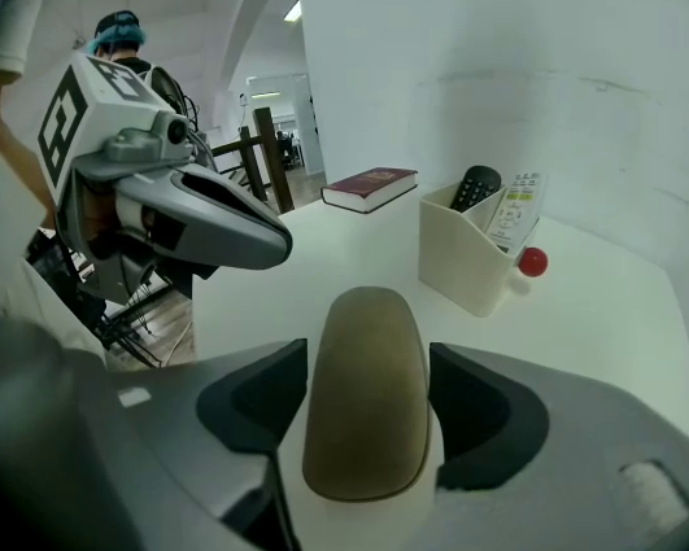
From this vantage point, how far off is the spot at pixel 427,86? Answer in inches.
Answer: 12.2 in
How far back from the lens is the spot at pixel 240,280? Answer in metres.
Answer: 0.301 m
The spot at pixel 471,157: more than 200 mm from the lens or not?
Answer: yes
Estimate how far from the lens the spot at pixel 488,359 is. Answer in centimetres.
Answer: 5.9 cm
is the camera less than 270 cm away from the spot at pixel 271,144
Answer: yes
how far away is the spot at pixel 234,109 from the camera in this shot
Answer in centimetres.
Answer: 271.4 cm
